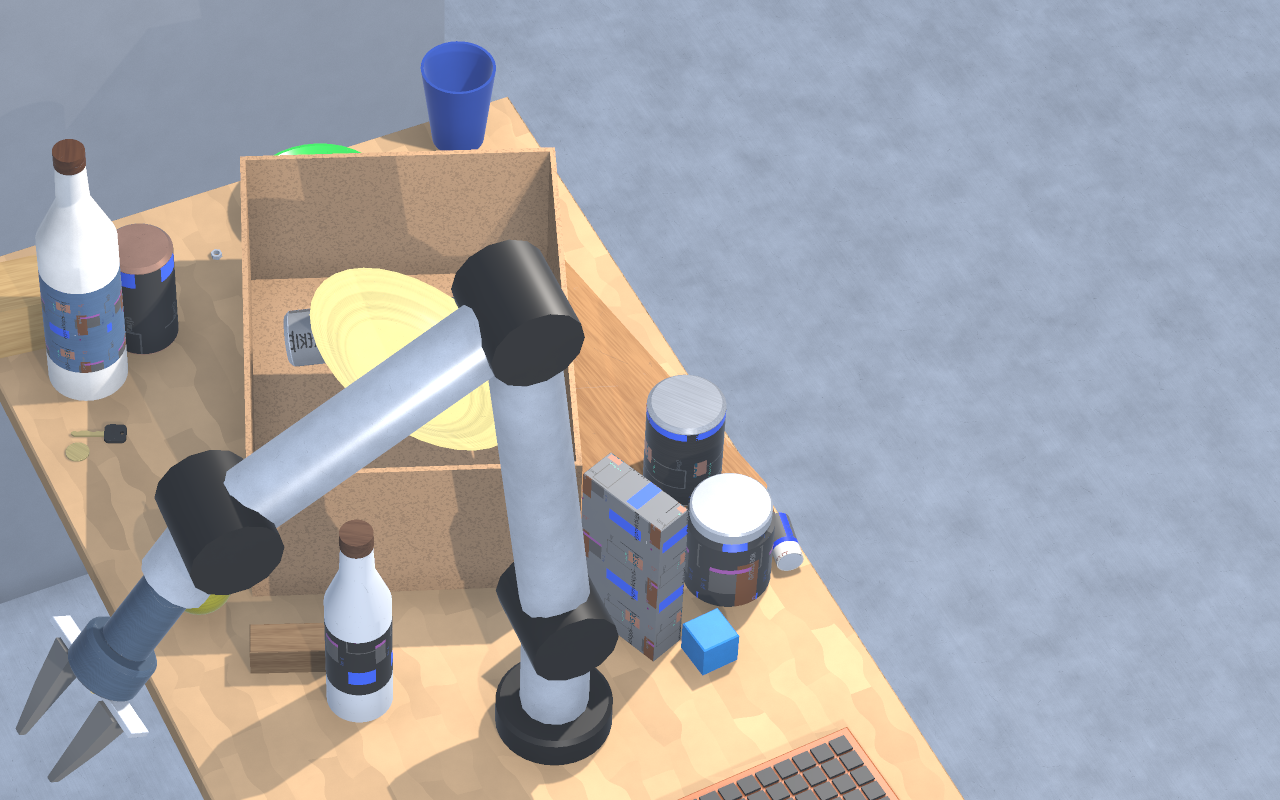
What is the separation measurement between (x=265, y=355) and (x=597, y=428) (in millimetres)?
331

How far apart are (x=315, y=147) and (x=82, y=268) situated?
41.0 cm

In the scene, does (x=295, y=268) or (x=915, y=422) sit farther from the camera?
(x=915, y=422)

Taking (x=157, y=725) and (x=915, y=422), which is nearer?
(x=157, y=725)

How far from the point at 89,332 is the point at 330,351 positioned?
269 mm

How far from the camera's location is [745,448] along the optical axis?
514.6 centimetres

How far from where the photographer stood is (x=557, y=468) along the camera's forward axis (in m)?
3.610

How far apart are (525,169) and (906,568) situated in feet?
3.410

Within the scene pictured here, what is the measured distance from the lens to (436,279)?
427.4cm

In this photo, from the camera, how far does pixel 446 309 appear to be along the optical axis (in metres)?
4.093

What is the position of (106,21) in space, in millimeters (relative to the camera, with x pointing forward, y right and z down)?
(4378, -536, -380)

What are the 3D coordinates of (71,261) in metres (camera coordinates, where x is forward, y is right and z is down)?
(4.016, -0.524, -0.128)

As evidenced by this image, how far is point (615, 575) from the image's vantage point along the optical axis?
12.909 feet

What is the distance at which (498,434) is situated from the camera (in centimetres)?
359.0

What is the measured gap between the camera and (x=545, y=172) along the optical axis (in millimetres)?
4183

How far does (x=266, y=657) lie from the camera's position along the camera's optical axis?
3.931m

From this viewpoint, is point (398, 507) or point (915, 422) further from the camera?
point (915, 422)
